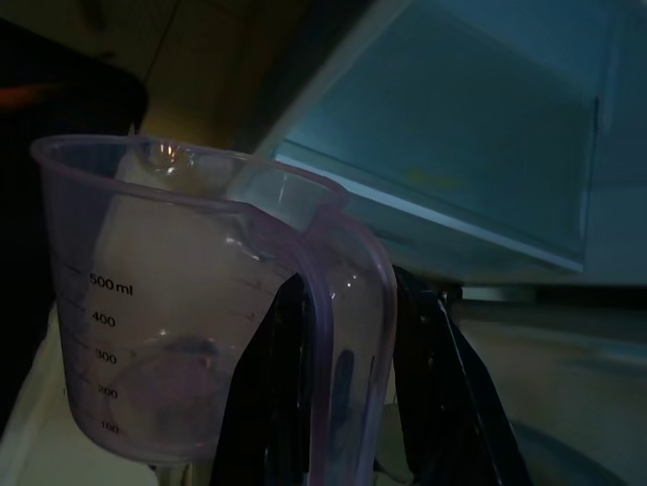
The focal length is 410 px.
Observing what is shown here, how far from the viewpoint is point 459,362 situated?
0.234ft

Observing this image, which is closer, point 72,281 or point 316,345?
point 316,345

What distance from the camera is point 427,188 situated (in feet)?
1.500

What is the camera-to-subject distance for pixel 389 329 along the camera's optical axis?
0.088 metres

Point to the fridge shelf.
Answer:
(445, 193)

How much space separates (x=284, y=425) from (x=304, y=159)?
1.166 feet

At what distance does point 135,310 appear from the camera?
11.9cm

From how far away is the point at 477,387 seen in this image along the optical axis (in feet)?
0.224

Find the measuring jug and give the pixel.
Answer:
(201, 304)

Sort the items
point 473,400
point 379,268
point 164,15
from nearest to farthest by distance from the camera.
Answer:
point 473,400
point 379,268
point 164,15

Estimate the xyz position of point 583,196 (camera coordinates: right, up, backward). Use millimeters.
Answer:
(351, 62, -561)

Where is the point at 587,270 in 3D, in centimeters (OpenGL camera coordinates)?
(34.5, -3.8, -54.3)

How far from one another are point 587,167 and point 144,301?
0.620 meters

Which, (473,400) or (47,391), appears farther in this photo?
(47,391)

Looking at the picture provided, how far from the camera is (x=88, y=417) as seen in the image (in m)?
0.127

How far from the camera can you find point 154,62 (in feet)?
2.120

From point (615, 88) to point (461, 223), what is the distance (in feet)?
1.011

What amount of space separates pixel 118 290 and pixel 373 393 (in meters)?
0.076

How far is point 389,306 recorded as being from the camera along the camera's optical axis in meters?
0.088
